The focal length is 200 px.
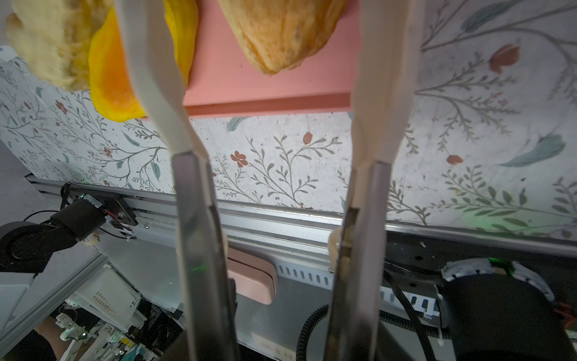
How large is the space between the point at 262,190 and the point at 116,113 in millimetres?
143

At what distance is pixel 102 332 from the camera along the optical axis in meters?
1.001

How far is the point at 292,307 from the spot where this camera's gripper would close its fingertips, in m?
0.299

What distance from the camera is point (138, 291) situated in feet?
2.642

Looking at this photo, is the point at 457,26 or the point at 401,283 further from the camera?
the point at 401,283

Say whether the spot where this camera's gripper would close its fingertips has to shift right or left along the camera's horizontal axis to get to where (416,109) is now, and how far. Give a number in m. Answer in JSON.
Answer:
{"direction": "right", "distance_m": 0.085}

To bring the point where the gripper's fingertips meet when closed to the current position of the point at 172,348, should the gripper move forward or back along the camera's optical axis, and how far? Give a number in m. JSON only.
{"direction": "back", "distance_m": 0.036}

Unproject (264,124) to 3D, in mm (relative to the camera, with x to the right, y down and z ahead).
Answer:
(-20, -42, 177)

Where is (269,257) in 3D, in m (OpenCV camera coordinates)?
(-0.024, 0.108, 0.285)

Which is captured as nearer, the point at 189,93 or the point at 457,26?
the point at 457,26

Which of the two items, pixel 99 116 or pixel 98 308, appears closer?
pixel 99 116

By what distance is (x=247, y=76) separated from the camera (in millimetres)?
156

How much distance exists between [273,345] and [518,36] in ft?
2.063

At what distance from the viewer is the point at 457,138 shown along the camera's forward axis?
0.130 meters

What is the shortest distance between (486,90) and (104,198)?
0.528 meters

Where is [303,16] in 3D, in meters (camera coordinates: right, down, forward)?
(0.008, -0.066, 0.090)

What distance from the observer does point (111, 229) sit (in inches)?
18.90

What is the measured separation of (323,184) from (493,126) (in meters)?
0.117

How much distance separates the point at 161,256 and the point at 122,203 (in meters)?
0.156

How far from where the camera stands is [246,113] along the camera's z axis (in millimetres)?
161

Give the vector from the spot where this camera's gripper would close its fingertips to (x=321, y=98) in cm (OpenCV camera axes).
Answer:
(2.5, -10.1, 4.8)

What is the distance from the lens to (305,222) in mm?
225

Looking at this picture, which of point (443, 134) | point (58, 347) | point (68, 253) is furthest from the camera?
point (58, 347)

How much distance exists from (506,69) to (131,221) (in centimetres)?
52.0

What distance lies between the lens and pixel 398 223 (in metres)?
0.180

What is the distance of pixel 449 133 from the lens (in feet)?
0.426

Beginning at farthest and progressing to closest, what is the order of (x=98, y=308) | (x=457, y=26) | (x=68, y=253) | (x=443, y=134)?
(x=98, y=308), (x=68, y=253), (x=443, y=134), (x=457, y=26)
